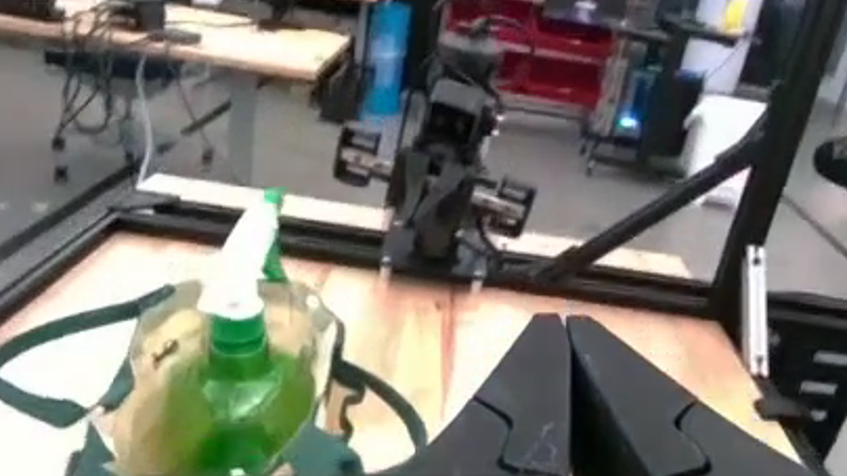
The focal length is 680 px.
Query: How far is the bag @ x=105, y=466 beyond where the jaws currently end, along the gripper axis?
Result: 137 millimeters.
Query: how much to move the arm left or right and up or down so it lines up with the bag
Result: 179 millimeters left, then 134 millimeters down.
